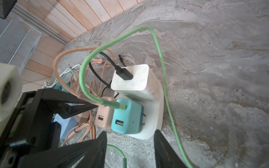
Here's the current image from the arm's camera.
Quick check: the teal plug at column 126, row 116 or the socket at column 151, row 116, which is closer to the claw?

the teal plug

